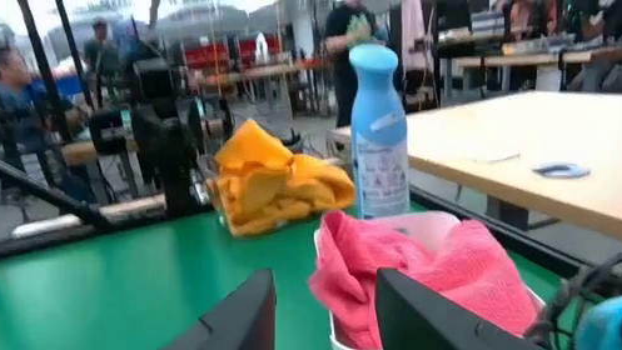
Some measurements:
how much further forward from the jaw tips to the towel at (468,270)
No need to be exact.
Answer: I'd say 15 cm.
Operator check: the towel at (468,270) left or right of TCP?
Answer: Right for the towel at (468,270).
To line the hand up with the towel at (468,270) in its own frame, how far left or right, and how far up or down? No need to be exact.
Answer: Go 11 cm right and 7 cm down.
